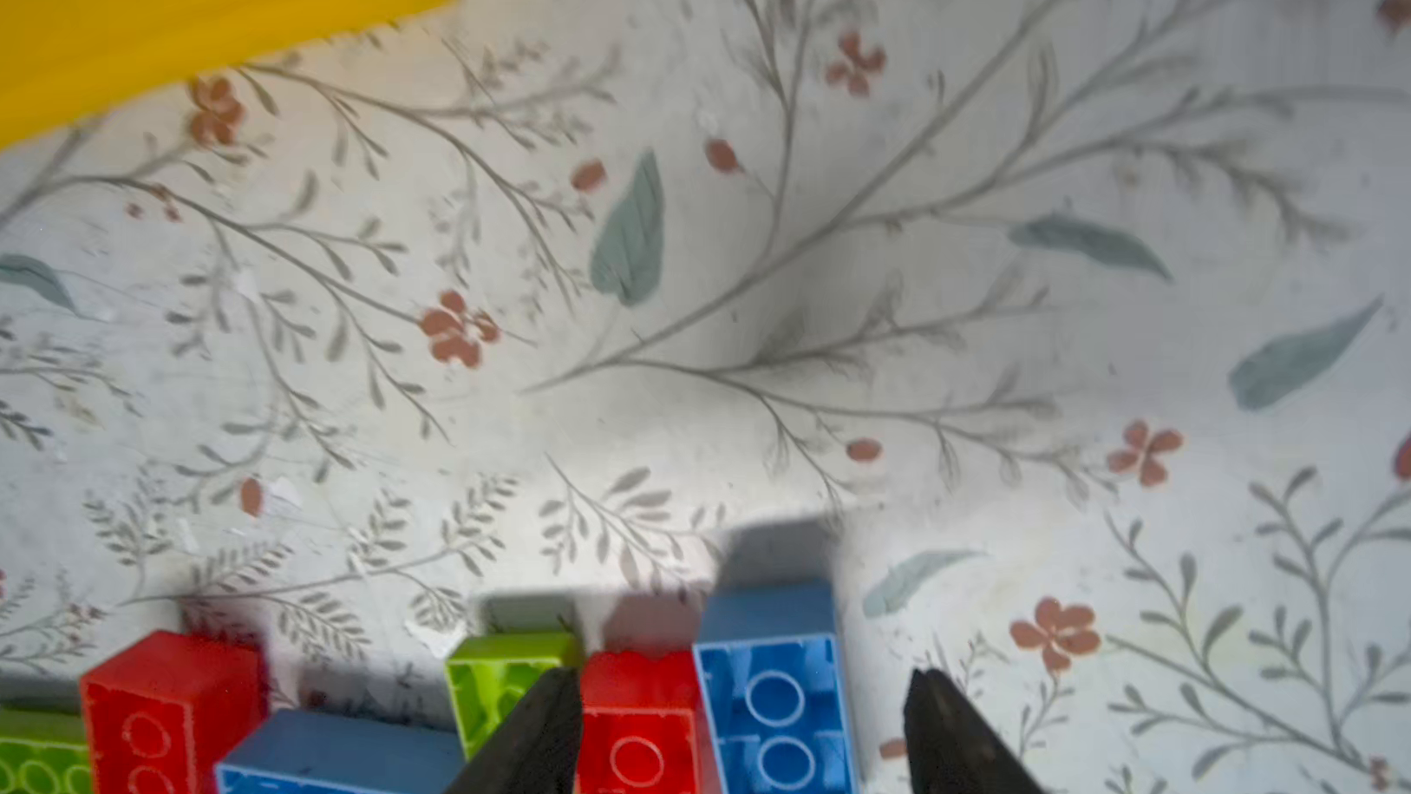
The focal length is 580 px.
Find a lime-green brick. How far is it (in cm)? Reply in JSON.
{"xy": [493, 666], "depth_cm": 15.6}
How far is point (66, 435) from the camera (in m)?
0.166
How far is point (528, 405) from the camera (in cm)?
14.8
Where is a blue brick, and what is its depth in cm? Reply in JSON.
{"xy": [766, 651], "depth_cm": 13.6}
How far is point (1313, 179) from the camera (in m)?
0.119
